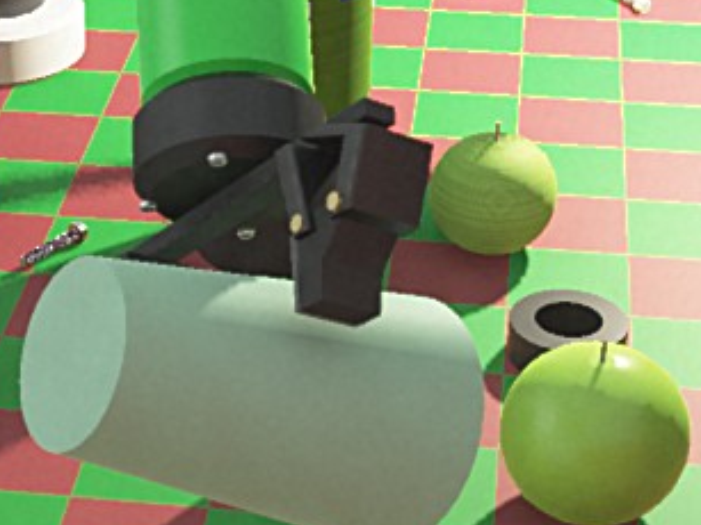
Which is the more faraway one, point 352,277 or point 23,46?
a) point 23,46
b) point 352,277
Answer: a) point 23,46
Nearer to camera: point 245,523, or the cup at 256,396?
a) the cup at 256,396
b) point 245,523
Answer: a) the cup at 256,396
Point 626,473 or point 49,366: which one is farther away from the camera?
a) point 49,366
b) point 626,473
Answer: b) point 626,473
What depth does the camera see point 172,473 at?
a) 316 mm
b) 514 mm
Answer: b) 514 mm
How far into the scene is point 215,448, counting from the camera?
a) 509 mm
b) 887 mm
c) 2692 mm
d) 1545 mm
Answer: a) 509 mm
